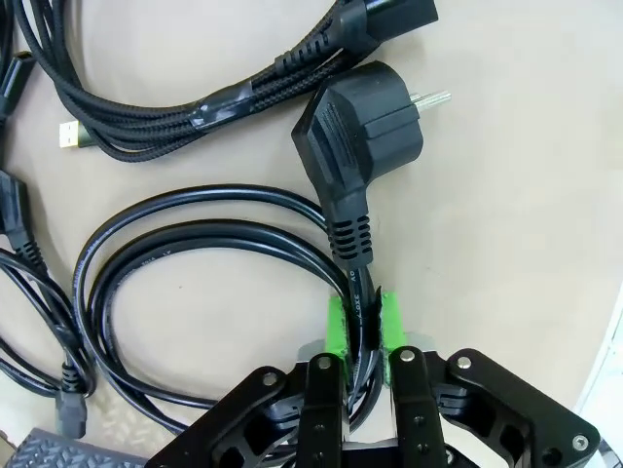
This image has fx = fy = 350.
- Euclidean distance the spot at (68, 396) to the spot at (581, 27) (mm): 340
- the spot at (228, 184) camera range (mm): 141
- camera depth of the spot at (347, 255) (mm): 130
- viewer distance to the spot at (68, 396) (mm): 163
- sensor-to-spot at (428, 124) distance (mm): 131
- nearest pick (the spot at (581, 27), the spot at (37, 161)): spot at (581, 27)
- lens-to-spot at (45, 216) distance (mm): 152
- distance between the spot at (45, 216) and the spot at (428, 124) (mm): 195
